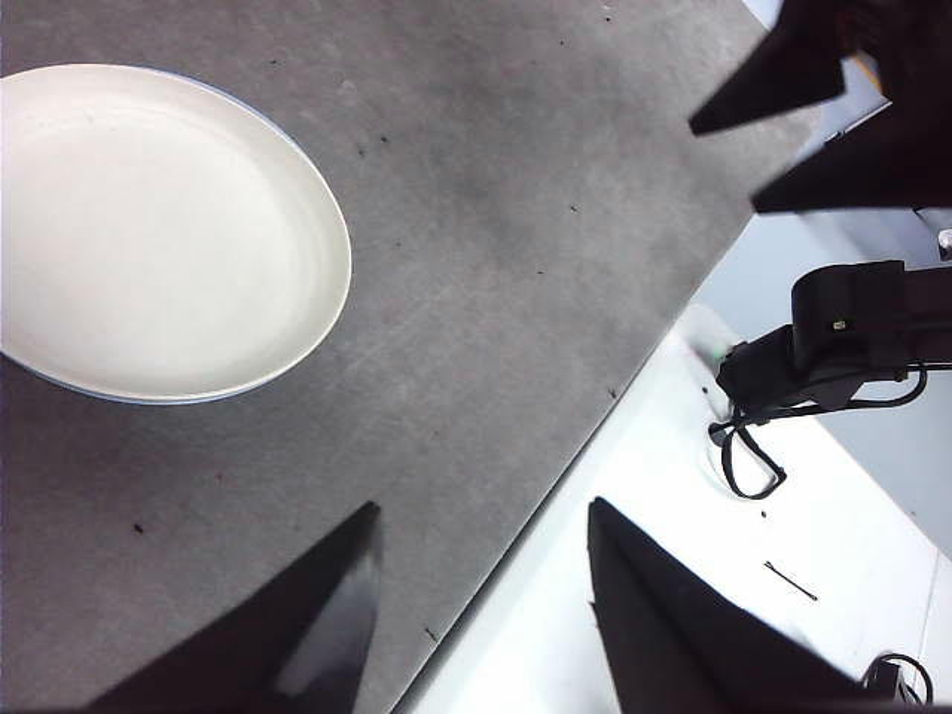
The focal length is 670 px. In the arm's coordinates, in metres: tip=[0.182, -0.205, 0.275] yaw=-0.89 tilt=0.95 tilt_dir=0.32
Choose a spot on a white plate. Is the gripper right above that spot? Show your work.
White plate: pixel (176, 246)
Going straight down, the gripper lands at: (258, 654)
Gap right in the picture ~ -0.079 m
Gap up in the picture ~ 0.196 m
Picture right, in the arm's axes = (cos(yaw), sin(yaw)) = (cos(-0.89), sin(-0.89)) = (0.629, -0.777)
Picture up, in the arm's axes = (-sin(yaw), cos(yaw)) = (0.777, 0.629)
Move = gap right * picture right + gap up * picture up = -0.079 * (0.629, -0.777) + 0.196 * (0.777, 0.629) = (0.103, 0.185) m
New position = tip + move = (0.182, -0.205) + (0.103, 0.185) = (0.285, -0.020) m
Distance to move = sqrt(0.103**2 + 0.185**2) = 0.212 m
Lined up (within 0.02 m)? 0.212 >= 0.02, so no
